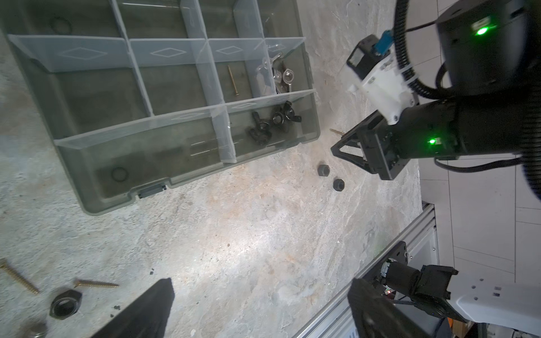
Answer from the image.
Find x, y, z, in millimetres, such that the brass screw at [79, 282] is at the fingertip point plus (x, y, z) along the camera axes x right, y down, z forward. -190, 49, 104
